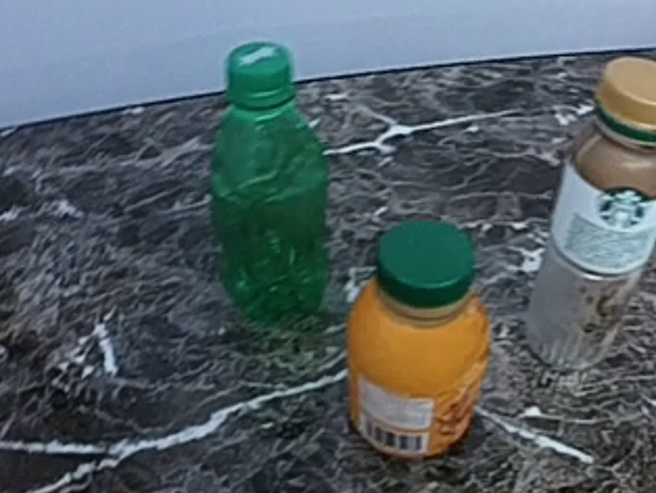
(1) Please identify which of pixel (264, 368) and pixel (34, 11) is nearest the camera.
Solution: pixel (264, 368)
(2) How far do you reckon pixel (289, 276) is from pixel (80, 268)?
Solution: around 15 centimetres
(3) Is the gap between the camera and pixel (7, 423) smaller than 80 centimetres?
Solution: yes
